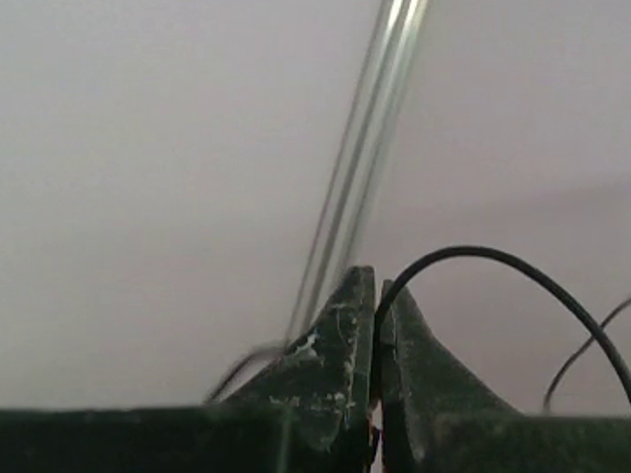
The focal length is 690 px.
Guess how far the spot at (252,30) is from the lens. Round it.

Approx. 20 inches

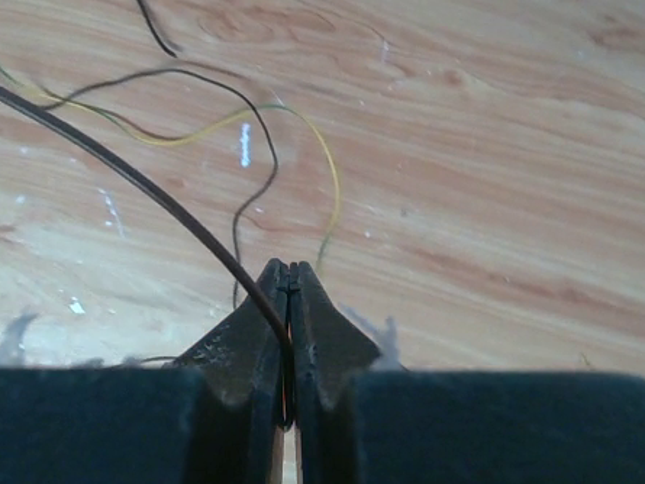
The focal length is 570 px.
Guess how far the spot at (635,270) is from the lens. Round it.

Approx. 15 inches

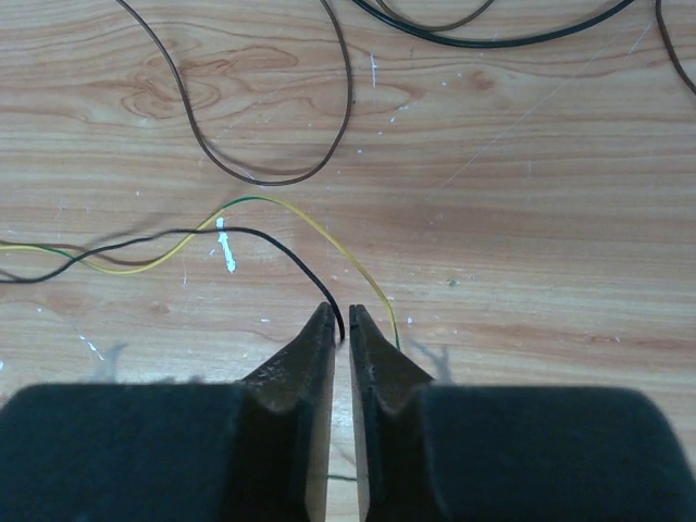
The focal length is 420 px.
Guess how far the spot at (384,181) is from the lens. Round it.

Approx. 7 inches

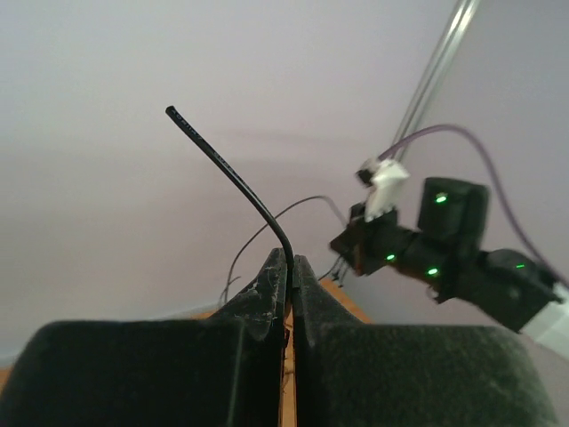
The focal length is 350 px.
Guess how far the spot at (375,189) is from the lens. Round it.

Approx. 17 inches

